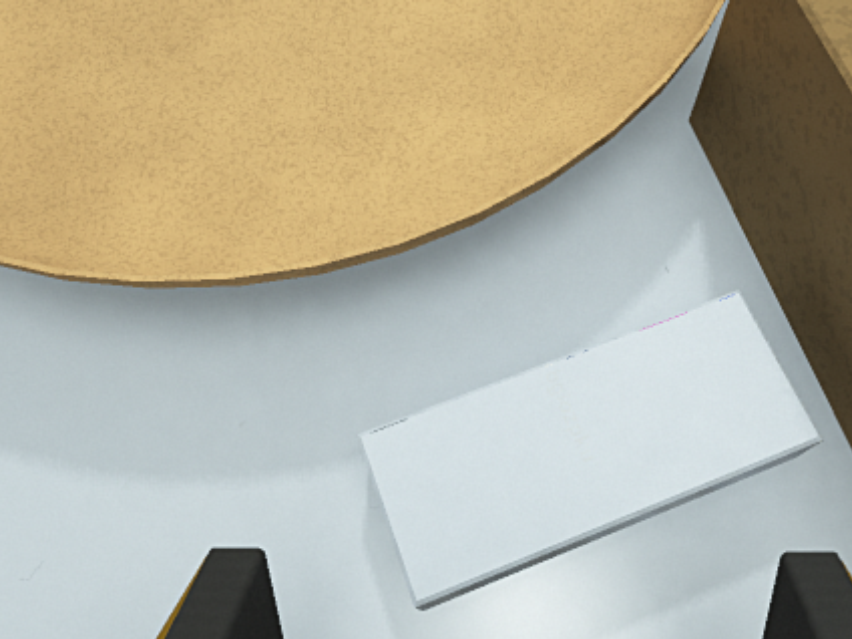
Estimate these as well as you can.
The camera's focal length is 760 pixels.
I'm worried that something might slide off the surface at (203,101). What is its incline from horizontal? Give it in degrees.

0

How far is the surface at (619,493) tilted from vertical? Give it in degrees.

90

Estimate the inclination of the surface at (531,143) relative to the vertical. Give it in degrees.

64

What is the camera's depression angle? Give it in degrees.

66

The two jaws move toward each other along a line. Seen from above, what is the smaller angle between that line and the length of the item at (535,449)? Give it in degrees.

22

